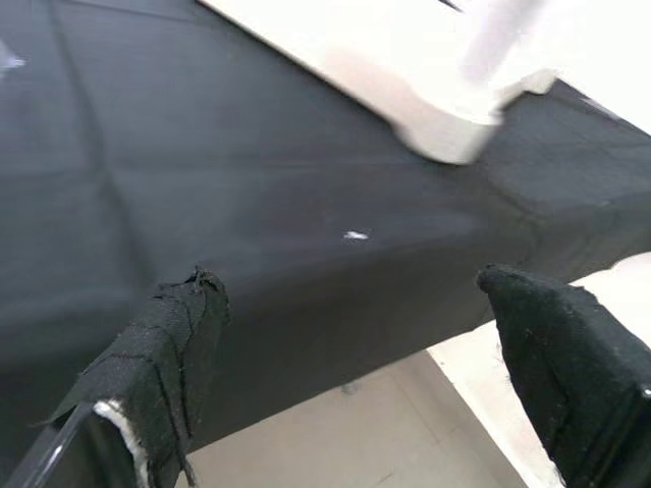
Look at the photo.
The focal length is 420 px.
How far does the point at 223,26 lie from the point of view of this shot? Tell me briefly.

About 13.6 inches from the camera.

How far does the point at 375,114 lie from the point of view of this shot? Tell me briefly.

About 12.8 inches from the camera.

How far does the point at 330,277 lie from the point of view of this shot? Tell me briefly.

About 7.9 inches from the camera.

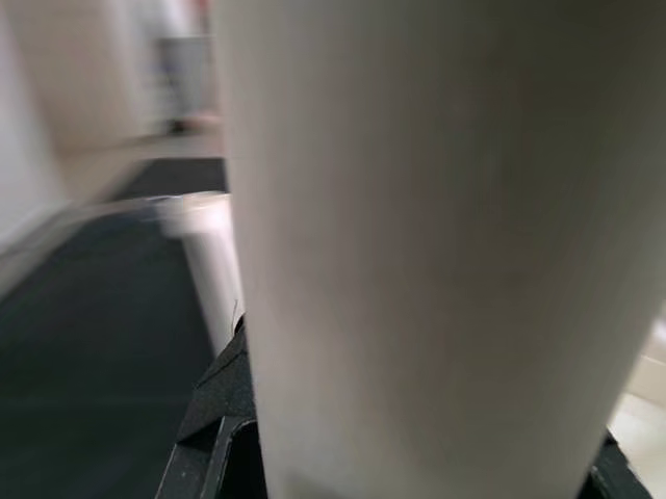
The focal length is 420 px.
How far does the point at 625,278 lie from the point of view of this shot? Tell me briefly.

About 1.9 inches from the camera.

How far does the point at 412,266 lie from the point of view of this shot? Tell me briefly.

About 1.9 inches from the camera.

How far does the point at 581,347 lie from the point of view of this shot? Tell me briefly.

About 2.0 inches from the camera.

